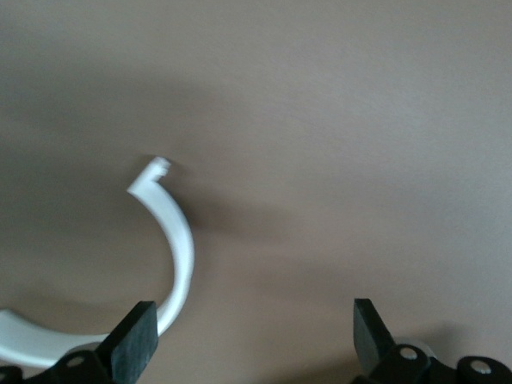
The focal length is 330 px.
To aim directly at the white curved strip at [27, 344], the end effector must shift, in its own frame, down.
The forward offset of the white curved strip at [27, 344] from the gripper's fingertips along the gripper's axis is 7.5 centimetres.
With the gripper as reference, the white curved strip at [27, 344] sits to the left.
